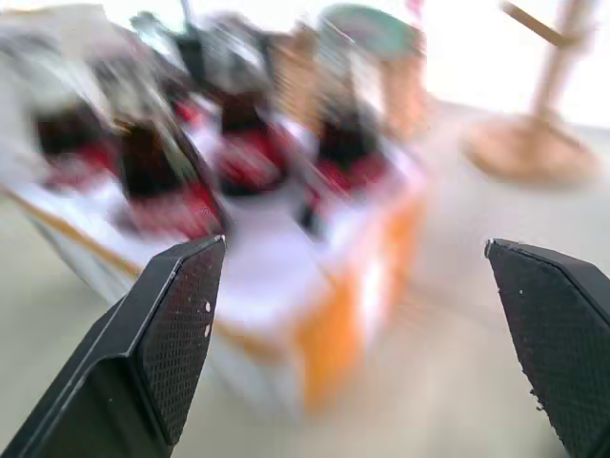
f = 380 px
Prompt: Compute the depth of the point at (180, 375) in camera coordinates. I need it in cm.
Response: 7.2 cm

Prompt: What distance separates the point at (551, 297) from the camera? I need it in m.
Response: 0.075 m

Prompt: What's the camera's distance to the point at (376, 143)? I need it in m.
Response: 0.213 m

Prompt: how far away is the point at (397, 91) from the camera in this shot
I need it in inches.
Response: 17.6 in

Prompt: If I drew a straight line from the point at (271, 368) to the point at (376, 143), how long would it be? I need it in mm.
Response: 132 mm

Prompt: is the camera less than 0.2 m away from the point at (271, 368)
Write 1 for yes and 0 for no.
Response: 1

